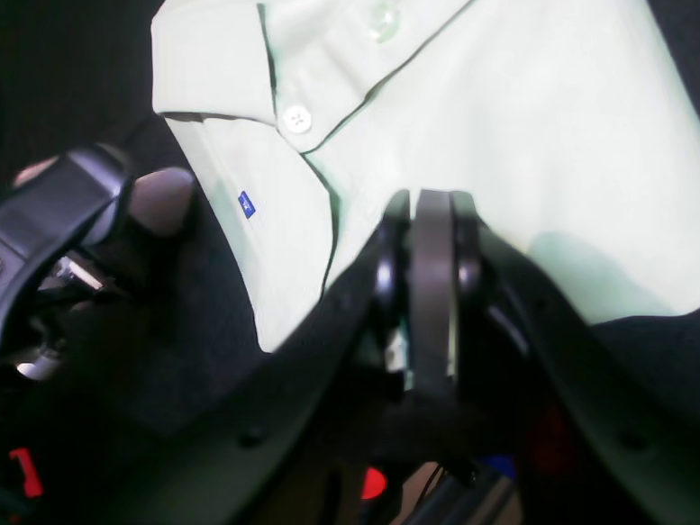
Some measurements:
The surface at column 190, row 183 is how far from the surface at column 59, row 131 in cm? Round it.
Close to 16 cm.
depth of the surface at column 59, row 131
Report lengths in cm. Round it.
I'd estimate 41 cm.
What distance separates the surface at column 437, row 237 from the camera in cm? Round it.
Roughly 10 cm.
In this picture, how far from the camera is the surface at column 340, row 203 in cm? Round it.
The camera is 24 cm from the surface at column 340, row 203.
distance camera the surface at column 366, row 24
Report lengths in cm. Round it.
Its depth is about 21 cm.
